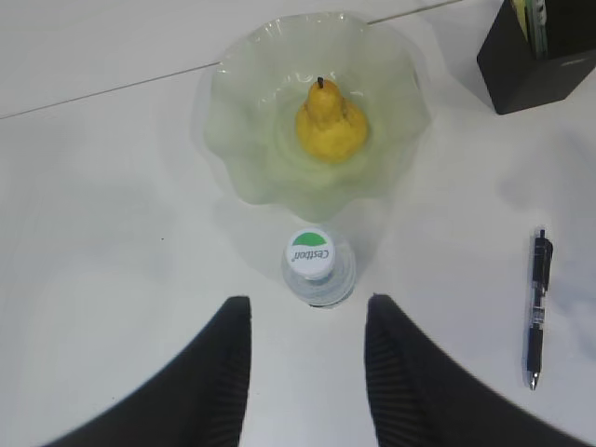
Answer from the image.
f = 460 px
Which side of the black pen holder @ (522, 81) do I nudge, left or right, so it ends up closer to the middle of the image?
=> Right
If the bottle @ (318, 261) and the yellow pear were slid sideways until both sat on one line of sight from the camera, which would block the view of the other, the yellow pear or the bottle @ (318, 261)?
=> The bottle
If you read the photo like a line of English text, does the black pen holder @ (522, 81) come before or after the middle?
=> After
